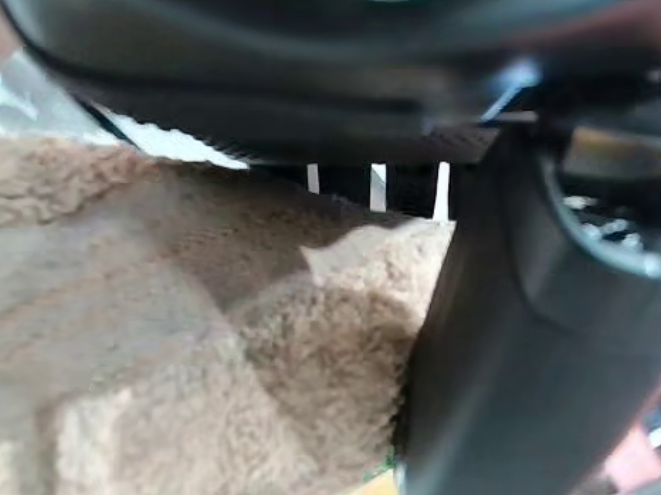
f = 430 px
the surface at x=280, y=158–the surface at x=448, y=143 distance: 3.1cm
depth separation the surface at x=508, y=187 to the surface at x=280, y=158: 2.9cm
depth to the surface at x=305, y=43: 4.8cm
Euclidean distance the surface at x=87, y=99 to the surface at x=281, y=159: 3.0cm
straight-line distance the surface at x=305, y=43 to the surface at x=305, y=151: 3.0cm
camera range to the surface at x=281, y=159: 8.4cm
